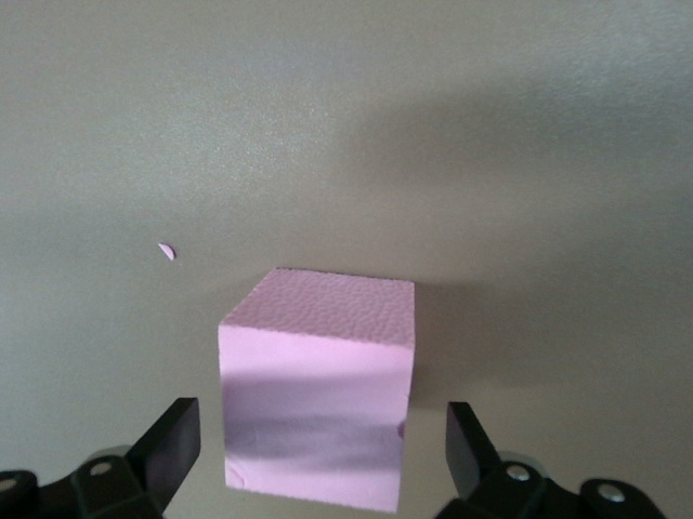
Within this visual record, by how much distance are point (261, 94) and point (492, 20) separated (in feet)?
0.289

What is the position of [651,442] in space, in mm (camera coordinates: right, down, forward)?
(135, 80, 186)

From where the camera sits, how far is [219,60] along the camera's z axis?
0.160 metres

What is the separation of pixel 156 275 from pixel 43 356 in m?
0.082

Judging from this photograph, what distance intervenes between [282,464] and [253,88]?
13.7 cm

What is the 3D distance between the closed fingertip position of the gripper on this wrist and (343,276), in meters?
0.059

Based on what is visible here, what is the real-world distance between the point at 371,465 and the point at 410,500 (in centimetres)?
9.8

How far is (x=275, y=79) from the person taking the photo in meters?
0.160

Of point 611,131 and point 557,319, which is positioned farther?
point 557,319

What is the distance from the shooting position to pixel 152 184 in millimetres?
178

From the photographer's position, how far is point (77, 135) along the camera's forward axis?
175mm

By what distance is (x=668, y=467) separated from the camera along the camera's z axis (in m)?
0.189

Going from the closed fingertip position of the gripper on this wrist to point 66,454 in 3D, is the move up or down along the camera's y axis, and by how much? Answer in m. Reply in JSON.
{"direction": "down", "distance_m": 0.042}

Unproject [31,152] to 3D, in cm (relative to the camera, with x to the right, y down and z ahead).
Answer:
(-13.7, -4.8, 18.0)

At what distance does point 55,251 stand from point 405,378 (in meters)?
0.172

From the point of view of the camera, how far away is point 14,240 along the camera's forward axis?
19.3 cm

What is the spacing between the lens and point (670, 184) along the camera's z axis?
15.5 centimetres

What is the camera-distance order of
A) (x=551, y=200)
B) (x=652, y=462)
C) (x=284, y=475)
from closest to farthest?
(x=284, y=475) → (x=551, y=200) → (x=652, y=462)

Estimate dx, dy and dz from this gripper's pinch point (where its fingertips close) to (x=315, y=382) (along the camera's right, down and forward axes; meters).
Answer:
(0.000, -0.026, -0.037)

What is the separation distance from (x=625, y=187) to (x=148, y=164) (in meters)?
0.190

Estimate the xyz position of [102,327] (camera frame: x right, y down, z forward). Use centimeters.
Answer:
(-12.0, 3.0, 20.1)

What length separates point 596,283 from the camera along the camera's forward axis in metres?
0.169

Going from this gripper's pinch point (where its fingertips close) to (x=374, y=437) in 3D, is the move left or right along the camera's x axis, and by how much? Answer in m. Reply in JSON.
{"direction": "right", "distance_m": 0.018}

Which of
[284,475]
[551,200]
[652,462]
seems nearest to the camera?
[284,475]

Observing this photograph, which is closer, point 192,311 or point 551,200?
point 551,200

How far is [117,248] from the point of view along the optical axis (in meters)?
0.188
